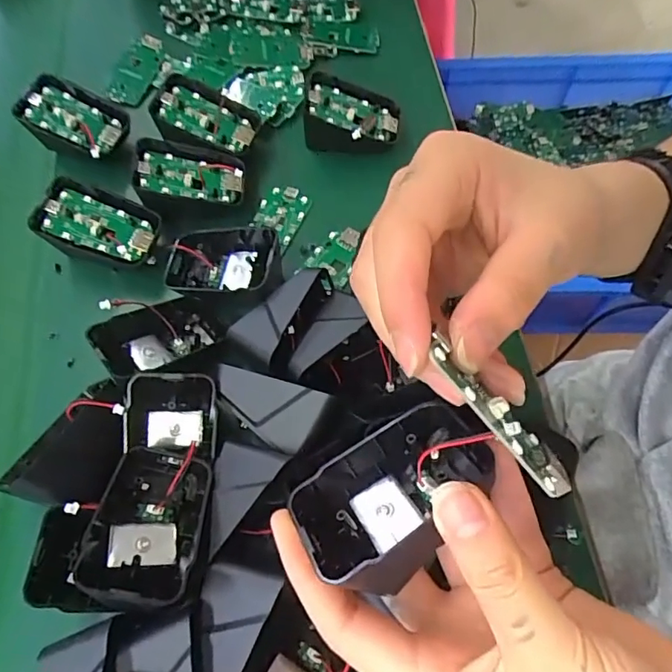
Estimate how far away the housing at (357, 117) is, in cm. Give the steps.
Edge pixels: (303, 114), (400, 114)
Actual span: about 6.9 cm
Span in the image = 400 - 303 = 97 px
Focal length: about 530 px
Distance = focal length * actual span / span in the image = 530 * 6.9 / 97 = 37.7 cm
